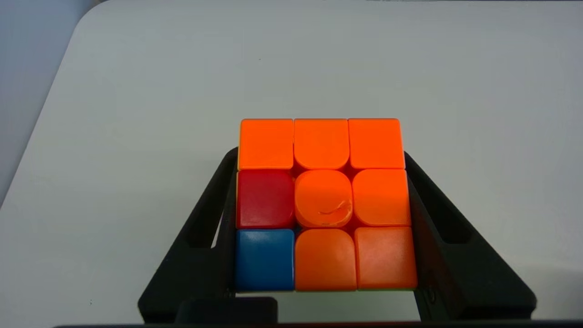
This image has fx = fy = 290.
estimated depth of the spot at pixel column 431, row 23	7.1 in
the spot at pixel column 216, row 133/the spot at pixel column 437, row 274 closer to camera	The spot at pixel column 437, row 274
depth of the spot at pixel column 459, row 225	3.5 in
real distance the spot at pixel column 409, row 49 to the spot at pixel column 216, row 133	5.0 in
